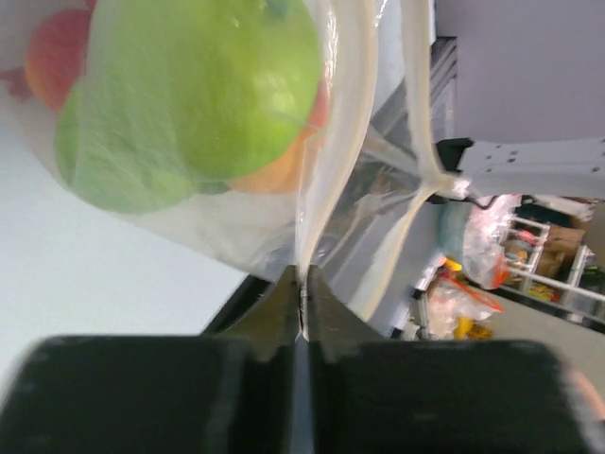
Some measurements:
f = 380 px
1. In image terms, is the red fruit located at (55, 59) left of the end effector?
yes
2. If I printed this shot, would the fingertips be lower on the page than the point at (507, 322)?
no
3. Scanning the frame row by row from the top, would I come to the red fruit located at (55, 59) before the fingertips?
yes
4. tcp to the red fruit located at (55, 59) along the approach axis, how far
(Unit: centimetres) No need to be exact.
approx. 13 centimetres
